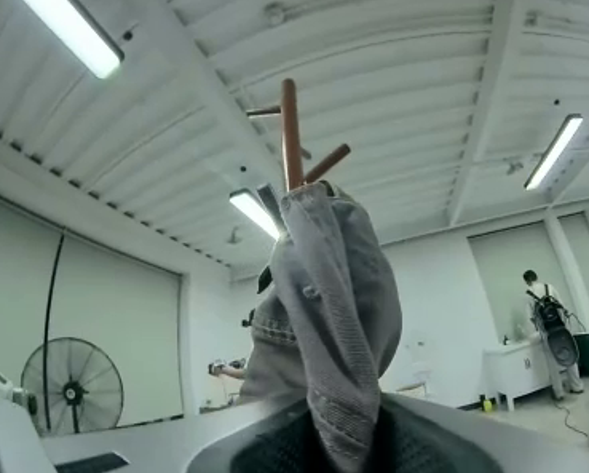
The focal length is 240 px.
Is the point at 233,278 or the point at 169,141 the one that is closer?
the point at 169,141

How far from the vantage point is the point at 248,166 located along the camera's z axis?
3081 mm

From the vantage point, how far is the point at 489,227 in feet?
13.68

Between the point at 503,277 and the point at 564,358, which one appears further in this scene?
the point at 503,277

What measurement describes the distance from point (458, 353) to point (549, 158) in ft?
11.88

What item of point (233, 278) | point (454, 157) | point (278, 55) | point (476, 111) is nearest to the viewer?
point (278, 55)

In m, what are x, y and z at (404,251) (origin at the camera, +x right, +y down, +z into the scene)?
(2.273, 0.282, 4.663)

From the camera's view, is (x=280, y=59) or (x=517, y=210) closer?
(x=280, y=59)

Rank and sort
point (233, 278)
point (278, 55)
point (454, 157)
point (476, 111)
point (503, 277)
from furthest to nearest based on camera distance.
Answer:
point (233, 278) → point (503, 277) → point (454, 157) → point (476, 111) → point (278, 55)

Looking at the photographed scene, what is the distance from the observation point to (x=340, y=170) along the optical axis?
3.23 meters

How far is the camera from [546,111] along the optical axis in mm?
1993

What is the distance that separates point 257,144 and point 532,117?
3.53 metres

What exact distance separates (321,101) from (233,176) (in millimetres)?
1459

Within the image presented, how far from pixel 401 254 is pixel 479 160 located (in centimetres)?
253.0

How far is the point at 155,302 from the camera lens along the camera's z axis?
13.526ft

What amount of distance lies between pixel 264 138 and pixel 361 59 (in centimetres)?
129.0

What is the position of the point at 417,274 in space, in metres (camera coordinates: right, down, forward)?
(2.444, 0.720, 4.371)

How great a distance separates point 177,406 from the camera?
3684 mm

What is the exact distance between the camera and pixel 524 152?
2.68 m

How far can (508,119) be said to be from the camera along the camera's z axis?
88.64 inches

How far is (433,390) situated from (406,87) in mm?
4726

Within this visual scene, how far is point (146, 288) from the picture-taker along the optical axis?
4032mm

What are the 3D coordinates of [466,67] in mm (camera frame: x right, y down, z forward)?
(1608, -1782, 1831)
